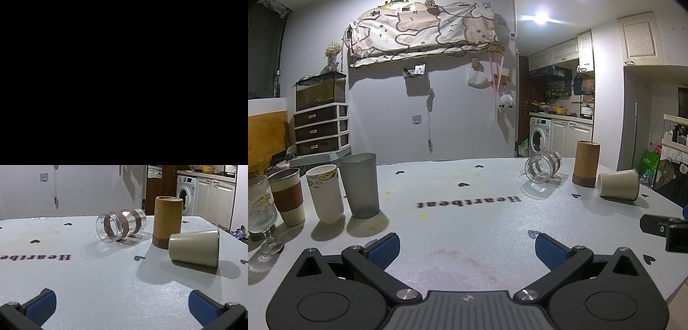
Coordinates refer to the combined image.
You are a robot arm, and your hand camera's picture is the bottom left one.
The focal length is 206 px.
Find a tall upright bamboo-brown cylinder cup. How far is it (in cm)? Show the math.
Pixel: (167, 221)
Endpoints: (165, 249), (169, 196)
Span in pixels = √((169 - 165)² + (249 - 196)²) = 53 px
Actual span ≈ 12.5 cm
Distance from the camera = focal length · actual span / span in pixels = 206 · 12.5 / 53 = 48.6 cm
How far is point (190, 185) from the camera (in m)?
2.74
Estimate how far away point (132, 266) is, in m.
0.40
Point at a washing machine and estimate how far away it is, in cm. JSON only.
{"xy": [186, 193], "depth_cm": 287.6}
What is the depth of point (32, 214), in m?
1.29
